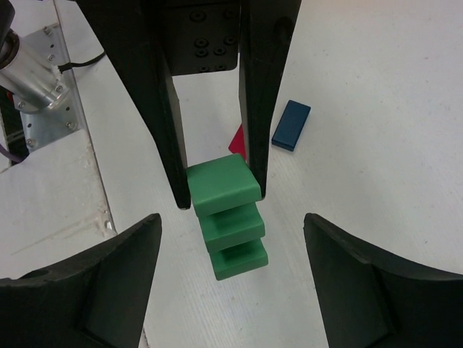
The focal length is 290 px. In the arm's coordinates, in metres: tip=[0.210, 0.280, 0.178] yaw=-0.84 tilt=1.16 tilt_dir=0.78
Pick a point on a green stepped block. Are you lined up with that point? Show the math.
Green stepped block: pixel (224, 187)
Going straight down, the gripper lands at: (234, 212)
Offset right in the picture ≈ -0.002 m
Offset up in the picture ≈ 0.008 m
Picture right, in the arm's axes = (cos(yaw), sin(yaw)) = (cos(-0.84), sin(-0.84)) = (0.667, -0.745)
Picture up, in the arm's axes = (-sin(yaw), cos(yaw)) = (0.745, 0.667)
Move = offset right × picture right + offset up × picture up = -0.002 × (0.667, -0.745) + 0.008 × (0.745, 0.667) = (0.005, 0.007) m
Target = tip + move = (0.210, 0.280) + (0.005, 0.007) = (0.215, 0.287) m
Distance to move = √(0.005² + 0.007²) = 0.009 m
Lined up (within 0.02 m)? 0.009 < 0.02, so yes
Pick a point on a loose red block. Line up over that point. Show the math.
Loose red block: pixel (236, 140)
Going straight down, the gripper lands at: (234, 212)
Offset right in the picture ≈ -0.019 m
Offset up in the picture ≈ 0.122 m
Picture right, in the arm's axes = (cos(yaw), sin(yaw)) = (cos(-0.84), sin(-0.84)) = (0.667, -0.745)
Picture up, in the arm's axes = (-sin(yaw), cos(yaw)) = (0.745, 0.667)
Move = offset right × picture right + offset up × picture up = -0.019 × (0.667, -0.745) + 0.122 × (0.745, 0.667) = (0.078, 0.096) m
Target = tip + move = (0.210, 0.280) + (0.078, 0.096) = (0.288, 0.376) m
Distance to move = √(0.078² + 0.096²) = 0.124 m
Lined up before the move (within 0.02 m)? 0.124 ≥ 0.02, so no
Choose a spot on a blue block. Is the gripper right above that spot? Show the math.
Blue block: pixel (291, 125)
Going straight down, the gripper lands at: (234, 212)
Offset right in the picture ≈ 0.049 m
Offset up in the picture ≈ 0.136 m
Picture right, in the arm's axes = (cos(yaw), sin(yaw)) = (cos(-0.84), sin(-0.84)) = (0.667, -0.745)
Picture up, in the arm's axes = (-sin(yaw), cos(yaw)) = (0.745, 0.667)
Move = offset right × picture right + offset up × picture up = 0.049 × (0.667, -0.745) + 0.136 × (0.745, 0.667) = (0.134, 0.054) m
Target = tip + move = (0.210, 0.280) + (0.134, 0.054) = (0.344, 0.334) m
Distance to move = √(0.134² + 0.054²) = 0.144 m
Lined up (within 0.02 m)? 0.144 ≥ 0.02, so no
